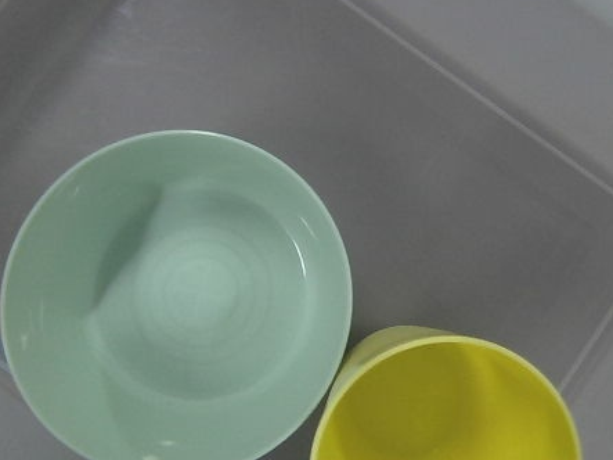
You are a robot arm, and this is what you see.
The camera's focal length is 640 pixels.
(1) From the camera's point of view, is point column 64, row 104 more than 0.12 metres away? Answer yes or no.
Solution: Yes.
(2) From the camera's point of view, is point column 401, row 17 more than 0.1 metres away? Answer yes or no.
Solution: Yes.
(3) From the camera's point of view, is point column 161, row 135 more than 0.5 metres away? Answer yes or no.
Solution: No.
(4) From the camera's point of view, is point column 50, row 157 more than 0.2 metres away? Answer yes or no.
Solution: Yes.
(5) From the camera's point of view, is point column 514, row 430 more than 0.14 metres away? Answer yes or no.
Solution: Yes.
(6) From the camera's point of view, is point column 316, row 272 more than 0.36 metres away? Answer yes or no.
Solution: No.
